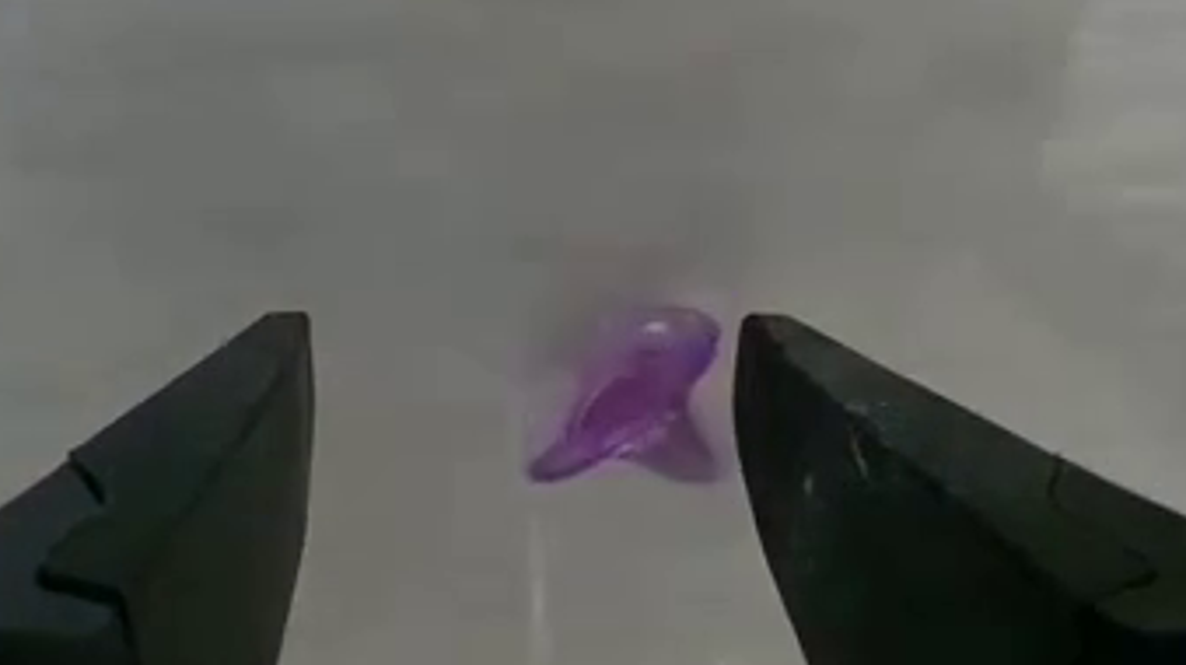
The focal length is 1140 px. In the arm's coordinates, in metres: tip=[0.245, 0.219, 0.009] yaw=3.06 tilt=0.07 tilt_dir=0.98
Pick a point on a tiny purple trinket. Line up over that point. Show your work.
Tiny purple trinket: pixel (648, 362)
Where the gripper would land: (550, 329)
Offset right in the image: about 0.010 m
Offset up in the image: about -0.003 m
Image right, in the arm's axes = (cos(yaw), sin(yaw)) = (cos(3.06), sin(3.06)) = (-0.997, 0.082)
Image up, in the arm's axes = (-sin(yaw), cos(yaw)) = (-0.082, -0.997)
Move = offset right * image right + offset up * image up = 0.010 * (-0.997, 0.082) + (-0.003) * (-0.082, -0.997) = (-0.010, 0.004) m
New position = tip + move = (0.245, 0.219) + (-0.010, 0.004) = (0.235, 0.223) m
Length of the move = sqrt((-0.010)^2 + 0.004^2) = 0.011 m
Lined up to begin with (within 0.02 m)? 0.011 < 0.02, so yes
